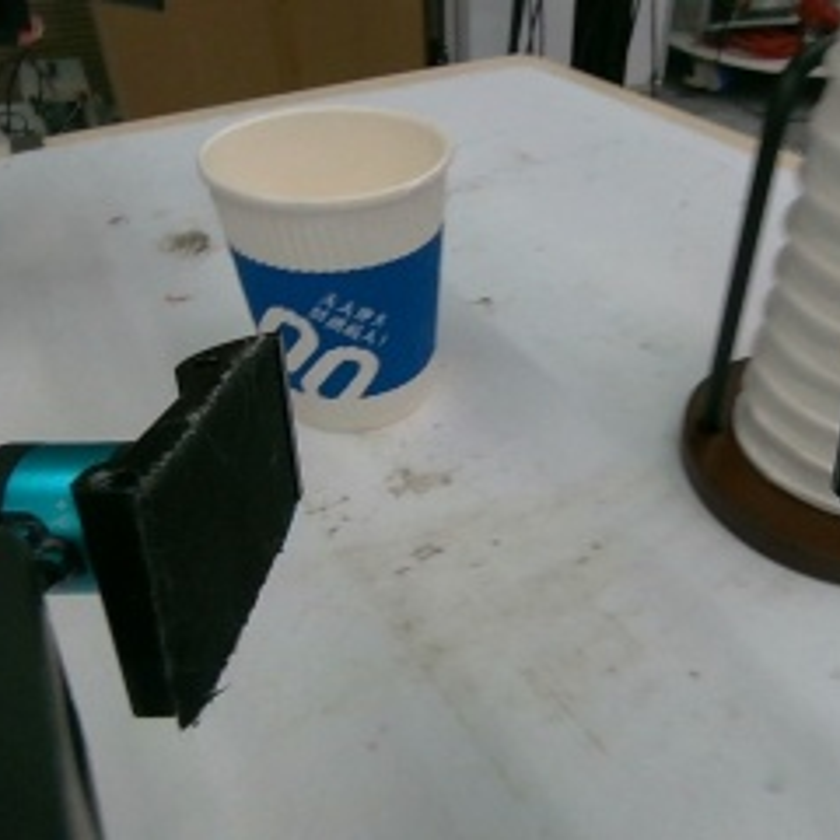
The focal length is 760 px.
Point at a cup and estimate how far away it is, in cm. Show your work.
Position in the image: (323, 176)
Endpoints: (325, 110), (325, 428)
Size in the image = 428 - 110 = 318 px
Physical size: about 10.9 cm
Depth = focal length * physical size / size in the image = 760 * 10.9 / 318 = 26.1 cm
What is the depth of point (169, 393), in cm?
28.5
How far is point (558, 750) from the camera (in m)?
0.18
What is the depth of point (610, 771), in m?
0.18
